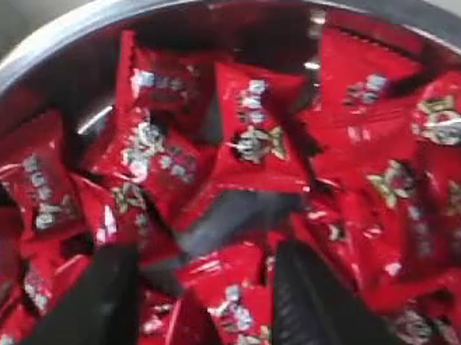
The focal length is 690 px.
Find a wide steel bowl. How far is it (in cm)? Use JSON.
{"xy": [63, 66], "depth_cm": 19.9}
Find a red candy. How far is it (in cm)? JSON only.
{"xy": [25, 160], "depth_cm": 21.1}
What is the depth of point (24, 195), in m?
0.215
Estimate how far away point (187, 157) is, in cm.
20.9
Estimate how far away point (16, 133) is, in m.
0.211
